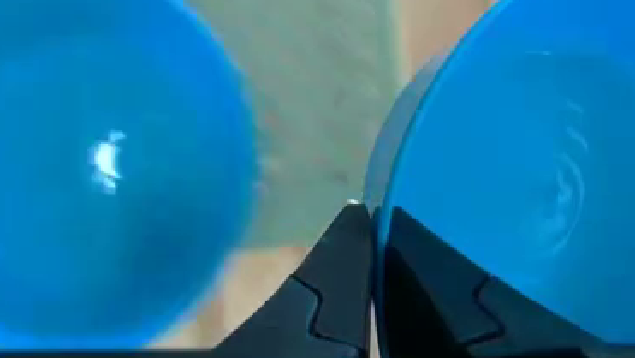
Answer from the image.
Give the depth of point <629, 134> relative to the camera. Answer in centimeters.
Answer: 15.5
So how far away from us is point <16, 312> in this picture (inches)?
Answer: 6.6
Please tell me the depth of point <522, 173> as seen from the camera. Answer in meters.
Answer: 0.156
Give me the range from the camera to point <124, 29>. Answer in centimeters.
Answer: 17.1
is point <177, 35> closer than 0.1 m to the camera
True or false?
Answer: False.
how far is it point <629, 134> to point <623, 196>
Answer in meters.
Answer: 0.019
